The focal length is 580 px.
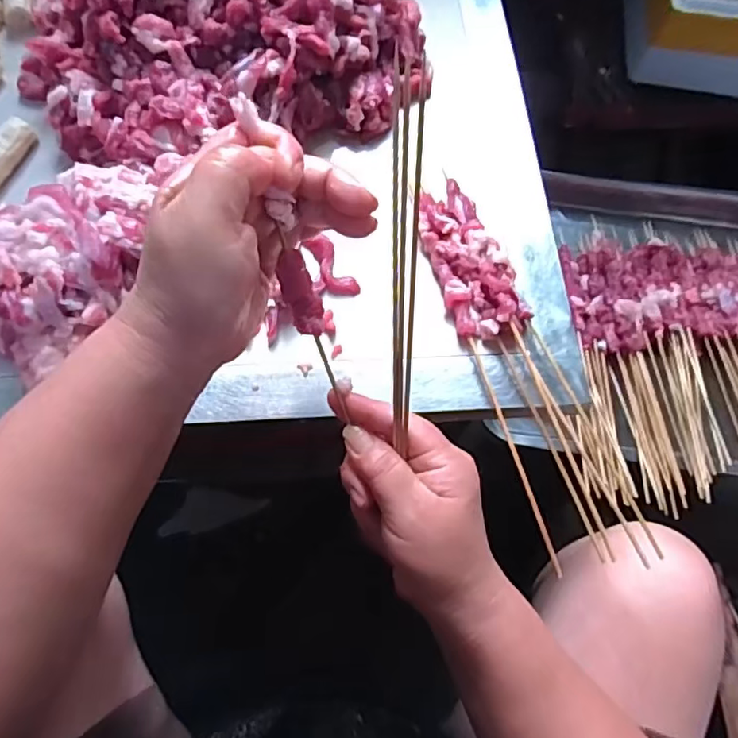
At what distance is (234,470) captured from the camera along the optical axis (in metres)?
0.84

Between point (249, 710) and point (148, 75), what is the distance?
786 millimetres

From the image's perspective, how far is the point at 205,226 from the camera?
9.06 inches

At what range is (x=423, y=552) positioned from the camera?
0.30 m

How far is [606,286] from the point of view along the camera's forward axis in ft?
1.94

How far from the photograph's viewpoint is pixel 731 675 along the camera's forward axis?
559 mm

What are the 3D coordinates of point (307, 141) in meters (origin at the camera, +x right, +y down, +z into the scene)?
(-0.048, -0.177, 0.441)

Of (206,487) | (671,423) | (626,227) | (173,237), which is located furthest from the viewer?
(206,487)

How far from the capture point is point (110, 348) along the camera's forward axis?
0.789 feet

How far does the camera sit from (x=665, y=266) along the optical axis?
0.62 m

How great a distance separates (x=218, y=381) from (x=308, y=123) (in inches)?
8.10

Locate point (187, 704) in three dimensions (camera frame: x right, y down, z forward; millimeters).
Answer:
(-248, 456, 791)

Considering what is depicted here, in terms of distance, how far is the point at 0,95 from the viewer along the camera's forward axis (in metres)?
0.44

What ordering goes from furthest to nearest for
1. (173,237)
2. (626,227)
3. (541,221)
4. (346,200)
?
(626,227)
(541,221)
(346,200)
(173,237)

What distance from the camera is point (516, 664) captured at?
311mm

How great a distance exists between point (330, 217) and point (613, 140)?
2.972ft

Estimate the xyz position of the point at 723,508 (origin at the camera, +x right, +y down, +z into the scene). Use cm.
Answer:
(37.2, 14.7, 61.7)

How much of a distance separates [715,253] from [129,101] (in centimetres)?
59.7

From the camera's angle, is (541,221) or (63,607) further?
(541,221)

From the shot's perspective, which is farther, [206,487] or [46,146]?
[206,487]

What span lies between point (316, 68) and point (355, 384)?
23.0cm

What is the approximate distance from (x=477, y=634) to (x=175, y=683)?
648mm

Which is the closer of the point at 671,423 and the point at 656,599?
the point at 656,599
